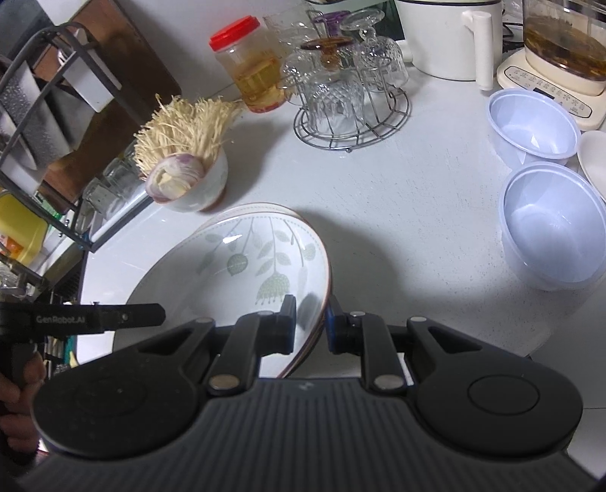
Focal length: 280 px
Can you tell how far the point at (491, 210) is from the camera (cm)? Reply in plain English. Along the camera's viewing axis, the point at (491, 210) is 23.2 cm out.
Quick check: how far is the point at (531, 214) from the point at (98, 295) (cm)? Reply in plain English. A straight line from the point at (531, 214) to the point at (98, 295) would be 63.8 cm long.
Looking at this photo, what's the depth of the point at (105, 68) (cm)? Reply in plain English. Relative to the camera, the point at (105, 68) sits at a depth of 28.2 cm.
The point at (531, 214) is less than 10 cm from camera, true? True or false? false
